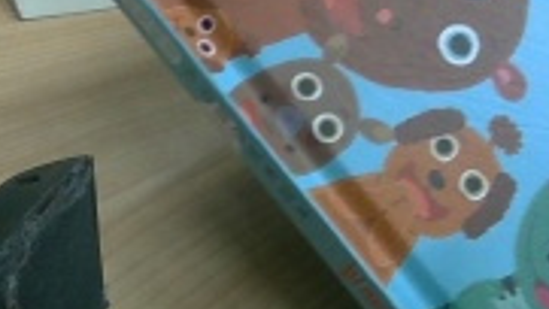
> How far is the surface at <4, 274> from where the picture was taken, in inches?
2.9 in.
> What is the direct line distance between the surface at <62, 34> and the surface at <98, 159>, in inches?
2.4 in.
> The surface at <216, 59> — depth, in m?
0.161 m.
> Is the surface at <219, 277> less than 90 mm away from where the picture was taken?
No.
